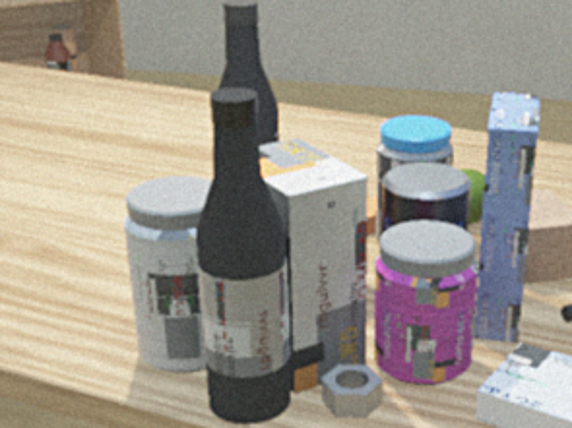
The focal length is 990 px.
The box located at (507, 215) is at a depth of 75 centimetres.
From the viewpoint of this photo, the jar located at (425, 303) is 70 centimetres away.
Measured in 3D, the distance from point (443, 320) to the box located at (507, 215) is 10 centimetres.
From the camera's viewpoint, the farther of point (47, 24) and point (443, 320) is point (47, 24).
The distance between the camera and point (202, 357) comes out to 75 centimetres.
Seen from the camera, point (156, 332) lies at a depth of 75 centimetres.
